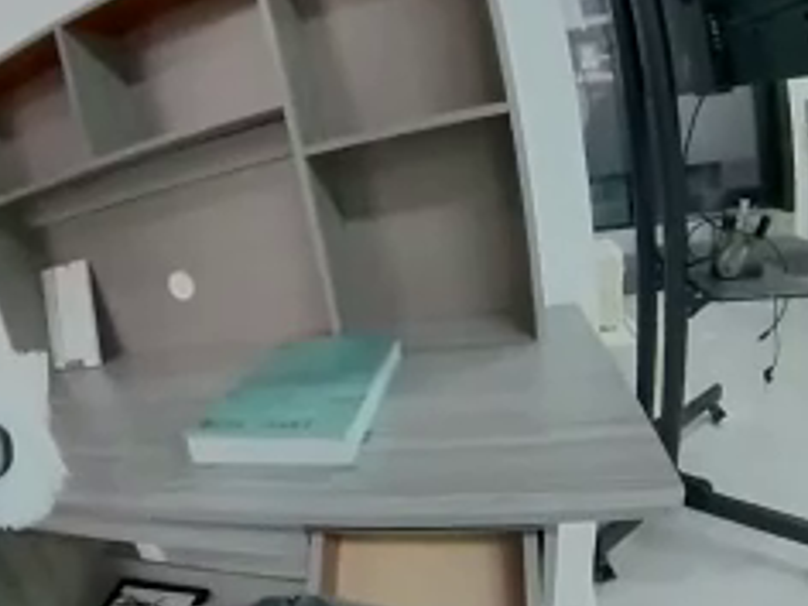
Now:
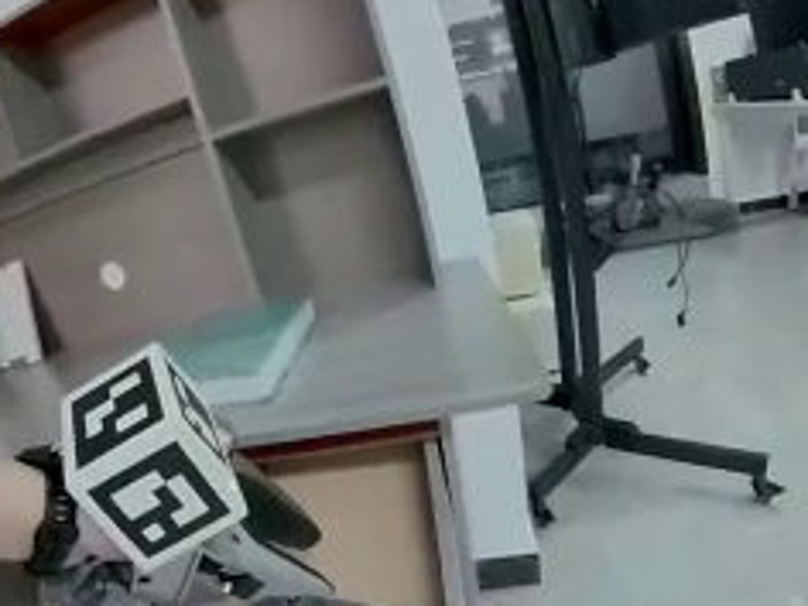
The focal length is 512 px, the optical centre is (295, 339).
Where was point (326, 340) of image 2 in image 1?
[415, 387]
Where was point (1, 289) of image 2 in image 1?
[63, 287]
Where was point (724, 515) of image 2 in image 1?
[790, 588]
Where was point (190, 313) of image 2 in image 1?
[264, 334]
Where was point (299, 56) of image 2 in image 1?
[409, 70]
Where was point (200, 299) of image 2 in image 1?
[276, 320]
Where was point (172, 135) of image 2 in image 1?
[260, 142]
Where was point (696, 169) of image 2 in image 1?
[783, 204]
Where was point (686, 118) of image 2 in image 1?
[776, 147]
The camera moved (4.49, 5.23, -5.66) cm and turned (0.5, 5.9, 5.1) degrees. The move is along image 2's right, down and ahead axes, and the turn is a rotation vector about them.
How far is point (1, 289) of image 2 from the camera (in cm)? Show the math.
Match in image 1: (63, 287)
Lens distortion: too large to triangulate
Estimated depth ≈ 94.5 cm
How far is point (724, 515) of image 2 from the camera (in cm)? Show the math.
Match in image 1: (790, 588)
Lens distortion: too large to triangulate
Estimated depth ≈ 93.8 cm
